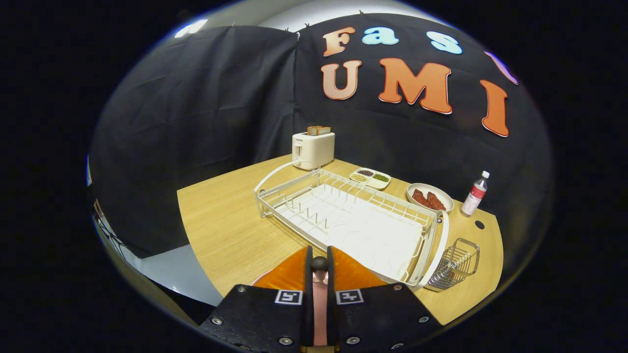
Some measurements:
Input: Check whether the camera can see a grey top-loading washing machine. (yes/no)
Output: No
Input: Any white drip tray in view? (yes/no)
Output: Yes
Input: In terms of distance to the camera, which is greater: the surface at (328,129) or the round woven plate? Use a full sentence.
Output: This photo doesn't show any round woven plate.
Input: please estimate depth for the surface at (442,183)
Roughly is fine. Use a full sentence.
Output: The surface at (442,183) appears at a camera distance of 562 millimetres.
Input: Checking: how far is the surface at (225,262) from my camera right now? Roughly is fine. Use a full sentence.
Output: Relative to the camera, the surface at (225,262) sits at a depth of 239 millimetres.
